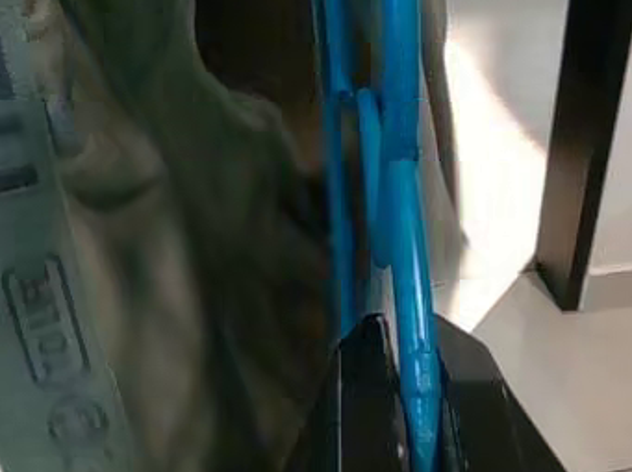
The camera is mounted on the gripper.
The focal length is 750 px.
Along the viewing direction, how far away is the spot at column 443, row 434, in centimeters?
7.5 centimeters

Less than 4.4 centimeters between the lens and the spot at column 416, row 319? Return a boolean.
false

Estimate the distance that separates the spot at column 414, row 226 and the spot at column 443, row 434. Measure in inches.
0.9 inches

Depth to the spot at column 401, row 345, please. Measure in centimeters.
7.9 centimeters

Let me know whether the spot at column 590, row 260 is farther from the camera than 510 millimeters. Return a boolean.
true

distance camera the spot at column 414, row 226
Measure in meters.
0.083 meters

